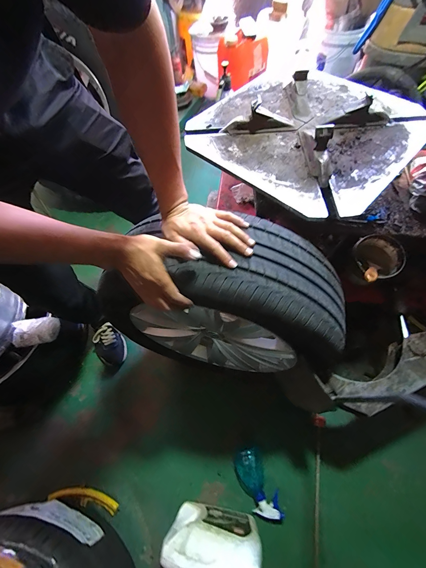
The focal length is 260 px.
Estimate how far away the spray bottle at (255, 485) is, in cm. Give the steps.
Endpoints: (241, 450), (275, 523)
Physical span ≈ 24.4 cm
Span in the image = √((275 - 241)² + (523 - 450)²) = 81 px
Distance = focal length × physical span / span in the image = 260 × 24.4 / 81 = 78.3 cm
